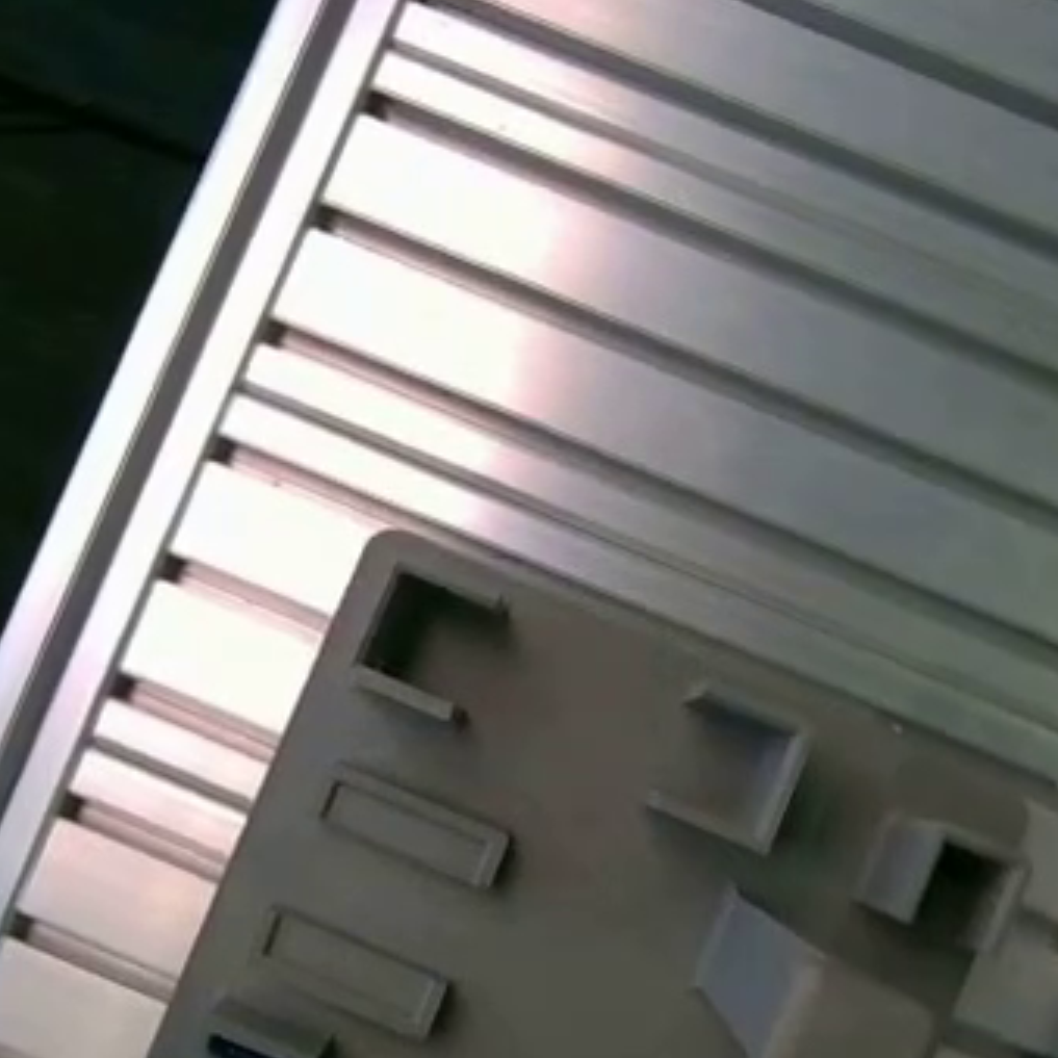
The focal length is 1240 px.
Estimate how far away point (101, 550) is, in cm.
38.3
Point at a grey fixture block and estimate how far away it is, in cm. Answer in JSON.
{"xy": [369, 809], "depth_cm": 36.3}
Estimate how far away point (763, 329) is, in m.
0.382
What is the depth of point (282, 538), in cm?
38.2
